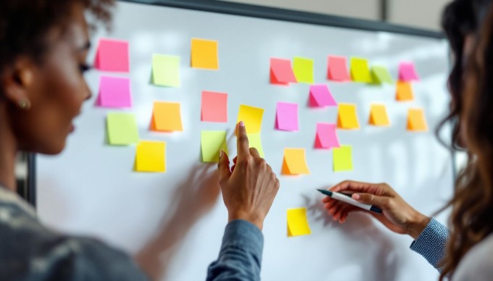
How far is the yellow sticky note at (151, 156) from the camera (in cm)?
89.7
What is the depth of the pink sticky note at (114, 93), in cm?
87.5
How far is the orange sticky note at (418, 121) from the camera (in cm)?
124.8
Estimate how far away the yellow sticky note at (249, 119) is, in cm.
100.0
